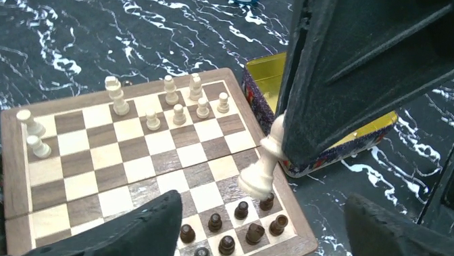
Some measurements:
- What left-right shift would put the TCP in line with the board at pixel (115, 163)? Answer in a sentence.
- Measured left/right from the fingertips, the board at pixel (115, 163) sits 6.7 in to the left.
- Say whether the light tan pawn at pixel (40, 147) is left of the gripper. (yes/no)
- Yes
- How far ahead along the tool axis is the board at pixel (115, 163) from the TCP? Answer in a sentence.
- The along-axis distance from the fingertips to the board at pixel (115, 163) works out to 5.1 in.
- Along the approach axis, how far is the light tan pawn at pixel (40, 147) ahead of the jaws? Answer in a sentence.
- The approach depth from the fingertips to the light tan pawn at pixel (40, 147) is about 5.1 in.
